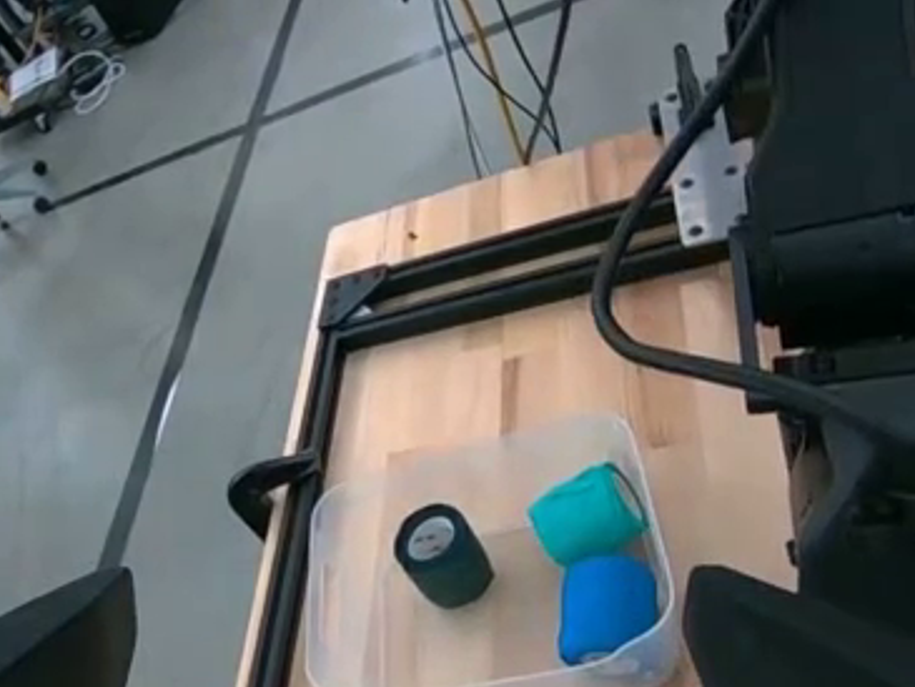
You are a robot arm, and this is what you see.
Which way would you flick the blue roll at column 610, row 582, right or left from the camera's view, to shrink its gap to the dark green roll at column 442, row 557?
left
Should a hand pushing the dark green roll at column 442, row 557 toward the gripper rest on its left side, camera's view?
no
